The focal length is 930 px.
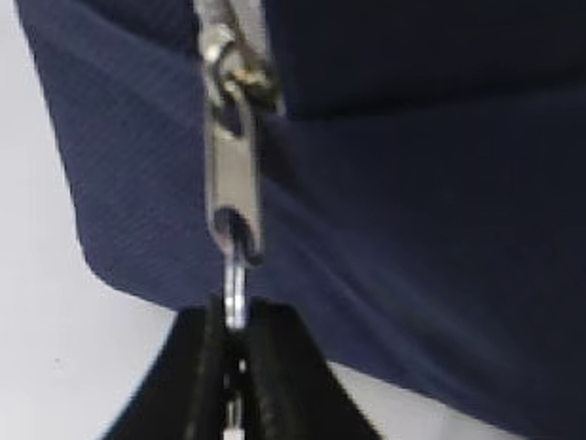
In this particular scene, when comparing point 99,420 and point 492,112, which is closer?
point 492,112

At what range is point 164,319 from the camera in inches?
8.31

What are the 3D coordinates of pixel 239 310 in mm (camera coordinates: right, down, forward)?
(-7, 11, 116)

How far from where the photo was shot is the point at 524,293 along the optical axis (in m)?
0.12

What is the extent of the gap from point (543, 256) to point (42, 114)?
0.575 ft

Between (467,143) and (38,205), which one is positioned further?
(38,205)

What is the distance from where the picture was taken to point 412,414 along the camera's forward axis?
0.19m

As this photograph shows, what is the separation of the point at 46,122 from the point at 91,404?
8.9 cm

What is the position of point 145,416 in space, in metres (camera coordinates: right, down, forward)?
(-0.014, 0.019, 0.090)

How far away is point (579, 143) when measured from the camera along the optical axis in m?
0.10

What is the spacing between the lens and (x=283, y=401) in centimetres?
9.3

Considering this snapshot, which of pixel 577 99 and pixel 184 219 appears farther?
pixel 184 219

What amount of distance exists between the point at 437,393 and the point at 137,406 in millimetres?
92

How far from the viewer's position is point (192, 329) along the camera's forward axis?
0.356 ft

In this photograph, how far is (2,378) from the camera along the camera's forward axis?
20.9 centimetres

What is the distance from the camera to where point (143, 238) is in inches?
6.66

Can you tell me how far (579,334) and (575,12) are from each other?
0.05m

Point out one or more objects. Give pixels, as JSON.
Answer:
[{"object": "grey metal zipper slider", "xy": [236, 160]}]
